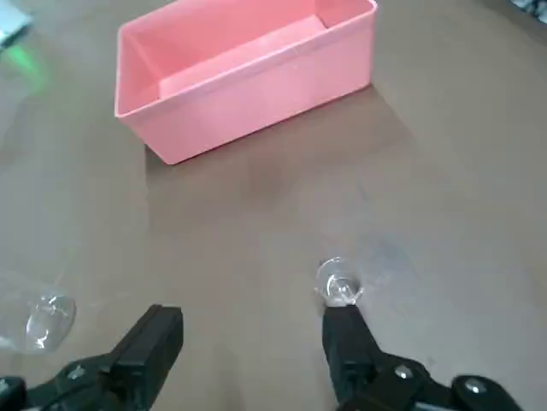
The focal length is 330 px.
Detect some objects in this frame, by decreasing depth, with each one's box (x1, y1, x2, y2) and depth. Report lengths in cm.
pink plastic bin: [115, 0, 377, 164]; 56.2 cm
clear plastic cup: [0, 270, 76, 354]; 38.0 cm
clear plastic cup: [315, 257, 364, 307]; 31.2 cm

